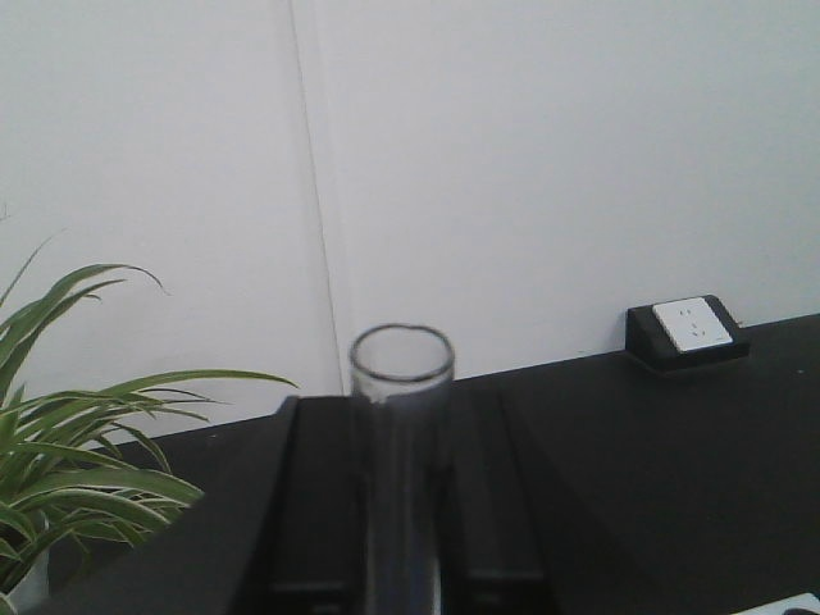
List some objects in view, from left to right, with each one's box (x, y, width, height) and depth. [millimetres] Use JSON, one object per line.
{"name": "green potted plant", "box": [0, 264, 292, 351], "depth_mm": 451}
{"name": "white object", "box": [8, 550, 41, 64], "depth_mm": 469}
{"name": "white object", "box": [652, 297, 81, 55], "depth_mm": 951}

